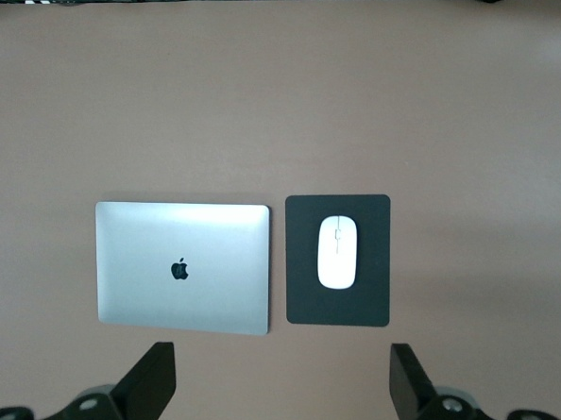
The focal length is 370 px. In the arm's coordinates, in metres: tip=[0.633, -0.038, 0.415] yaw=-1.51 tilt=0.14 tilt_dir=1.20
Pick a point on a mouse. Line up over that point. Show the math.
Mouse: pixel (336, 253)
Where the gripper would land: (333, 255)
Error right in the picture ≈ 0.004 m
Error up in the picture ≈ 0.004 m
Picture right, in the arm's axes = (cos(yaw), sin(yaw)) = (cos(-1.51), sin(-1.51)) = (0.061, -0.998)
Picture up, in the arm's axes = (-sin(yaw), cos(yaw)) = (0.998, 0.061)
Move = error right × picture right + error up × picture up = 0.004 × (0.061, -0.998) + 0.004 × (0.998, 0.061) = (0.004, -0.004) m
Goal = tip + move = (0.633, -0.038) + (0.004, -0.004) = (0.637, -0.042) m
Length of the move = √(0.004² + (-0.004)²) = 0.006 m
Lined up to begin with (within 0.02 m)? 0.006 < 0.02, so yes
